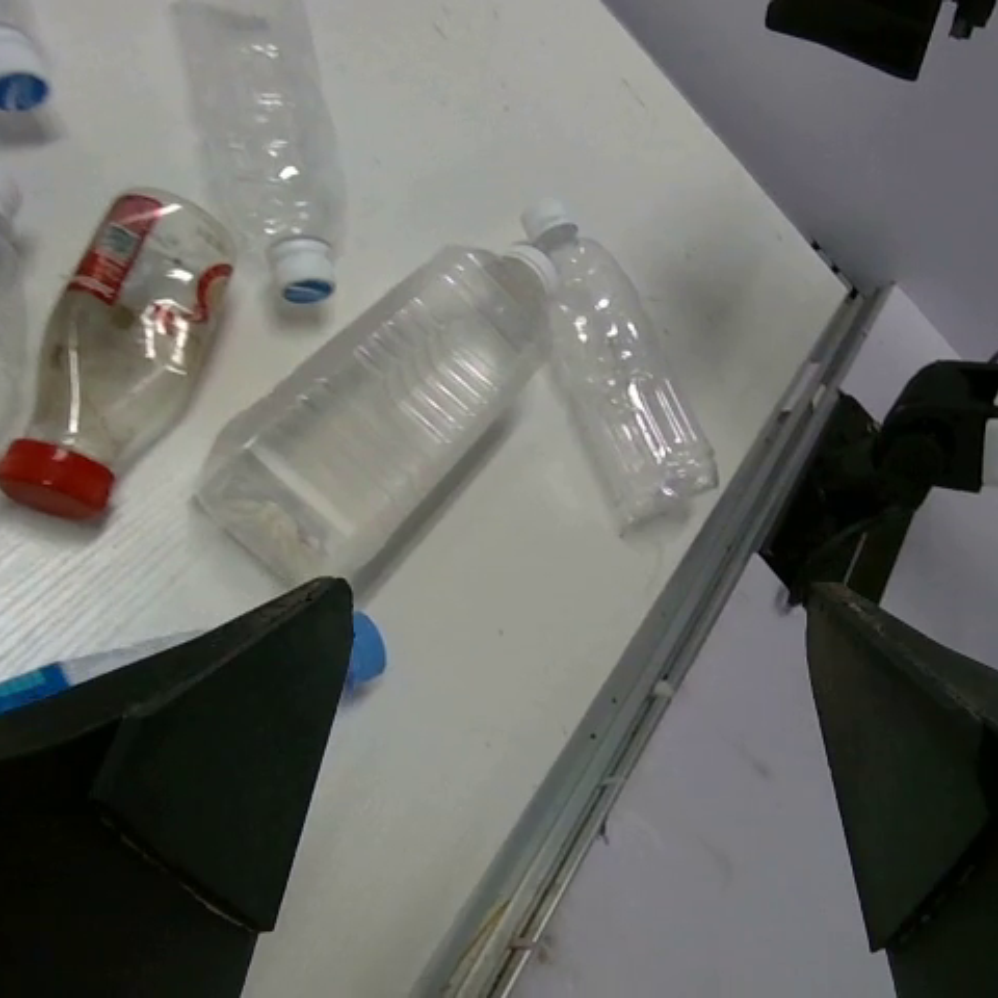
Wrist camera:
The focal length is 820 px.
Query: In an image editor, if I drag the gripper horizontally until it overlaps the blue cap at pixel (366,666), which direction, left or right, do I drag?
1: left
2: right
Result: 1
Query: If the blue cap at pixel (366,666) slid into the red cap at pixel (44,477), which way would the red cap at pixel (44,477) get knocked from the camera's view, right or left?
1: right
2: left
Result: 2
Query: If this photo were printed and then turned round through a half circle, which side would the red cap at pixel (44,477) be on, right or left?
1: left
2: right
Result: 2
